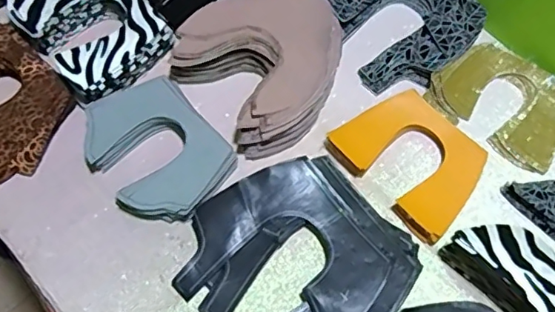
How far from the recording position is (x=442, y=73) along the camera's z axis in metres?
0.63

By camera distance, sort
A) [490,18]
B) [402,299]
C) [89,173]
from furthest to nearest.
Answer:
[490,18]
[89,173]
[402,299]

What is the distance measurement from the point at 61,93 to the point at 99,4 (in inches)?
4.94

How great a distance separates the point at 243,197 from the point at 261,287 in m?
0.09

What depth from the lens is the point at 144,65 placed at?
2.087 ft

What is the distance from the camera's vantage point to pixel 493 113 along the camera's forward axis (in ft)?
2.08

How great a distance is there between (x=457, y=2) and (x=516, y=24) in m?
0.08

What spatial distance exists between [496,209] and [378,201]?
0.426 ft

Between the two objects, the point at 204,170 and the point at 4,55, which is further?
the point at 4,55

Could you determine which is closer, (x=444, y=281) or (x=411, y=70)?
(x=444, y=281)

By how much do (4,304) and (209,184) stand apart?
0.90 metres

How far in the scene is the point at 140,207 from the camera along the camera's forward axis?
54.7cm

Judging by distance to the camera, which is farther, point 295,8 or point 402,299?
point 295,8

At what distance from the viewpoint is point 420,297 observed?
539mm

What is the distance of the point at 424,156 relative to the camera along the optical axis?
60.8cm

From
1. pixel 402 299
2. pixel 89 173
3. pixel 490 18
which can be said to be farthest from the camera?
pixel 490 18

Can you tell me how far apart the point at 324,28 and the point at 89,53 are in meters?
0.26

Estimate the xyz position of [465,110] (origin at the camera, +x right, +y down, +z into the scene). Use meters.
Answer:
(0.224, -0.054, 0.633)

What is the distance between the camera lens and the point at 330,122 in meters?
0.64

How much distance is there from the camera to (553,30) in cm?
62.3

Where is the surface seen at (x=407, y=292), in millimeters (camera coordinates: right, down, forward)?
(127, 132, 528)

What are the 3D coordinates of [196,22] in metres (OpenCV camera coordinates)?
(-0.092, -0.153, 0.624)

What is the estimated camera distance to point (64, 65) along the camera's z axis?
0.59 metres
